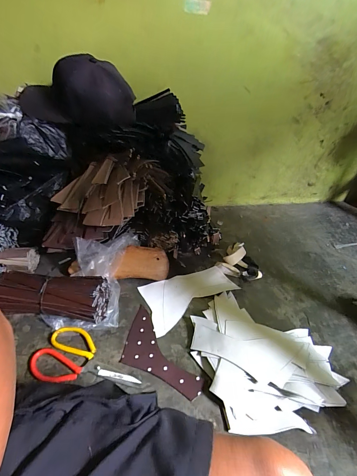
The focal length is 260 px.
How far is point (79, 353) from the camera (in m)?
0.479
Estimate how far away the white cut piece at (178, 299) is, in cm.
62.5
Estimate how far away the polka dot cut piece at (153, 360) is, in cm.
49.7
